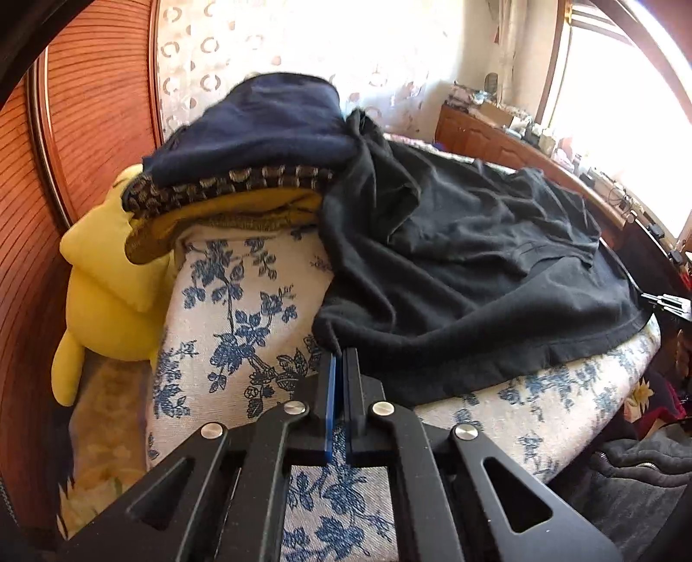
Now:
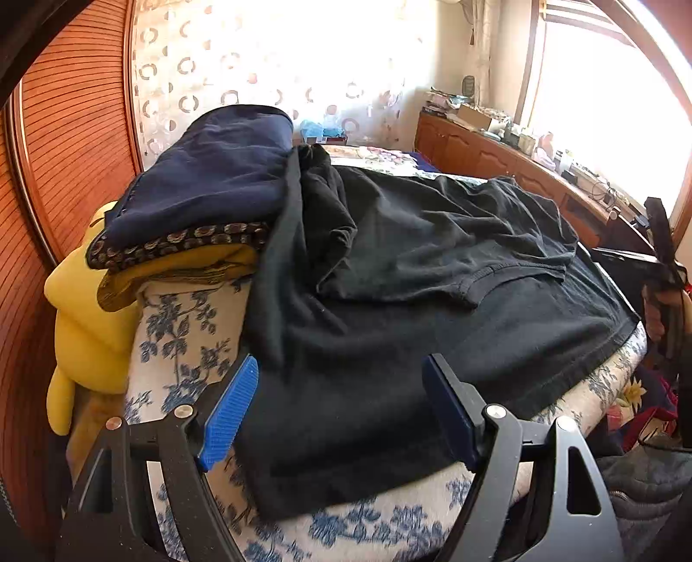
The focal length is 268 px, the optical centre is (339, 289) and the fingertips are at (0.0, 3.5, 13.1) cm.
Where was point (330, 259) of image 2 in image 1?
[402, 212]
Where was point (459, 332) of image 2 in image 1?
[513, 293]
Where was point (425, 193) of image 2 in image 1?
[467, 172]
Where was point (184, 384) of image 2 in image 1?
[241, 332]
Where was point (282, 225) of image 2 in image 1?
[351, 176]
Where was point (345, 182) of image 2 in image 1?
[394, 152]
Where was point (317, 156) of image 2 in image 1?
[368, 125]
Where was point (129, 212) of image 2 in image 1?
[179, 151]
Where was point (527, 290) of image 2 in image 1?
[564, 268]
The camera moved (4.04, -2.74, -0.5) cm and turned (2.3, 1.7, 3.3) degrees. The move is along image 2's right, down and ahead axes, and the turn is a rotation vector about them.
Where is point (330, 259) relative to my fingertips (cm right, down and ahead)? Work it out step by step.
In image 1: (402, 212)
Lens distortion: small
Corrected for the turn = (402, 212) rotated by (-2.3, -1.7, -3.3) degrees = (389, 221)
Shift in x = 389 − 330 = 59 px
Pixels from centre = 389 − 339 = 50 px
Depth = (focal length × move right − pixels from centre × move ahead) / shift = (268 × 4.04 − 50 × (-0.5)) / 59 = (1082.72 − (-25)) / 59 = 1107.72 / 59 = 18.8 cm
Right of the camera = (x − centre x) × depth / focal length = (330 − 339) × 18.8 / 268 = -0.6 cm
Down from the camera = (y − centre y) × depth / focal length = (259 − 289) × 18.8 / 268 = -2.1 cm
Offset = (right, down, depth) − fingertips = (-0.6, -2.1, 18.8) − (0.0, 3.5, 13.1) = (-0.6, -5.6, 5.7) cm
Is that point where the fingertips would close? no
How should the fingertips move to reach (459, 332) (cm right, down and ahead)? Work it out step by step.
In image 1: (513, 293)
Lens distortion: too large to triangulate
Depth ≈ 17.7 cm
Right of the camera ≈ 8.7 cm
Down from the camera ≈ 3.1 cm
Offset = (right, down, depth) − fingertips = (8.7, 3.1, 17.7) − (0.0, 3.5, 13.1) = (8.7, -0.4, 4.6) cm
Is that point where the fingertips would close? no
